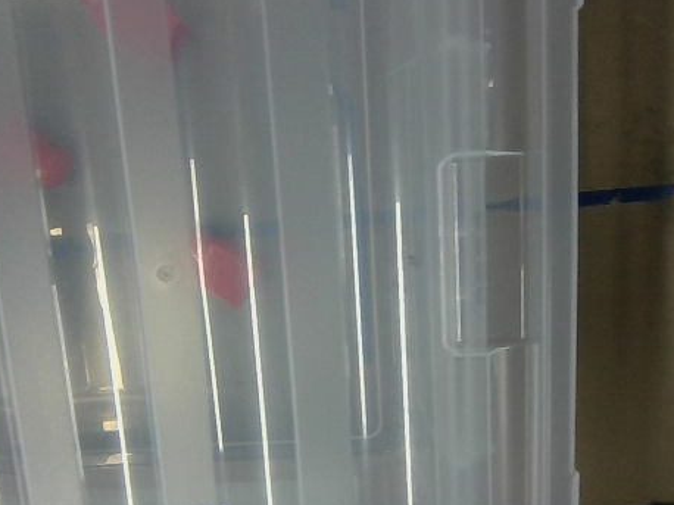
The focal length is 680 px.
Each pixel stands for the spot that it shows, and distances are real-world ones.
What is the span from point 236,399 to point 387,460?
8.3 centimetres

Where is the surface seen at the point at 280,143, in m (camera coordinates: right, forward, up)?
(-0.026, 0.321, 0.051)

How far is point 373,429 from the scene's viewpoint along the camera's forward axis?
1.129 feet

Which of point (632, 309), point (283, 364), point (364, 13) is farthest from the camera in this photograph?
point (632, 309)

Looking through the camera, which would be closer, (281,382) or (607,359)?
(281,382)

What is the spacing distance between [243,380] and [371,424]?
0.068 m

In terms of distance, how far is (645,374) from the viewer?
1.536 ft

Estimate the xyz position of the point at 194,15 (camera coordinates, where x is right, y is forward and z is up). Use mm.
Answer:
(-63, 312, 106)

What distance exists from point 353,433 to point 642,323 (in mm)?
240

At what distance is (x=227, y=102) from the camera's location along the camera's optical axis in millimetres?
319

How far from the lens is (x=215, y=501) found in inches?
13.79

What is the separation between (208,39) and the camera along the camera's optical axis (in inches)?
12.34

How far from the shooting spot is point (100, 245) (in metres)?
0.329

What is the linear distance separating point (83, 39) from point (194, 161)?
0.233 feet

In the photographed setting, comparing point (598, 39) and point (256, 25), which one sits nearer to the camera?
point (256, 25)

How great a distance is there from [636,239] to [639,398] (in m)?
0.116

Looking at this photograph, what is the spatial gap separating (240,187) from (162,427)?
0.126 metres

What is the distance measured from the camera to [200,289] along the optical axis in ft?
1.093

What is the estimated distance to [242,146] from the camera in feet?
1.057

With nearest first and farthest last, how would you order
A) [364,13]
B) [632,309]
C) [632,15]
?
[364,13] < [632,15] < [632,309]

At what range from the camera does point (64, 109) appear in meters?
0.320

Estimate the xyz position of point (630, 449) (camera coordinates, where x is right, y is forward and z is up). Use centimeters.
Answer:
(21.4, 47.8, -14.4)

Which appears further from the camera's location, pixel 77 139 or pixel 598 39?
pixel 598 39
